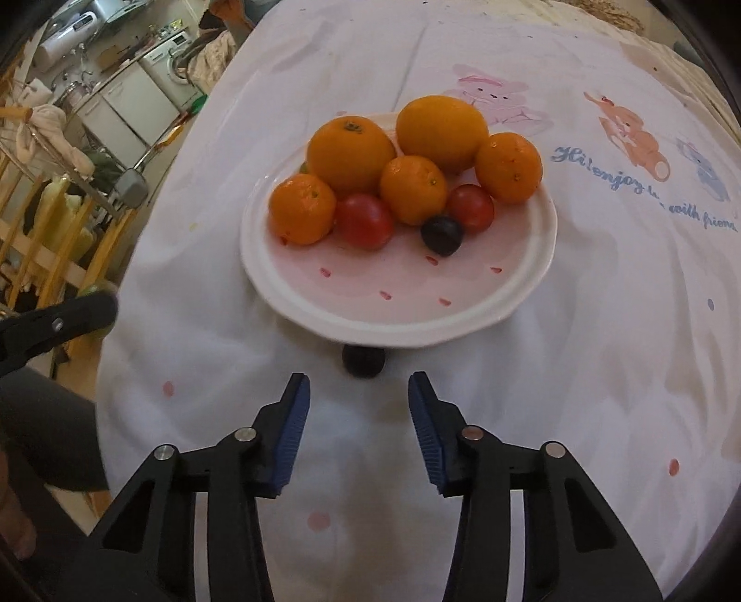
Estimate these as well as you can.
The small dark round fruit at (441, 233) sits 15cm from the camera.
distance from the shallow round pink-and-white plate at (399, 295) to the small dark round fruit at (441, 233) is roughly 4cm
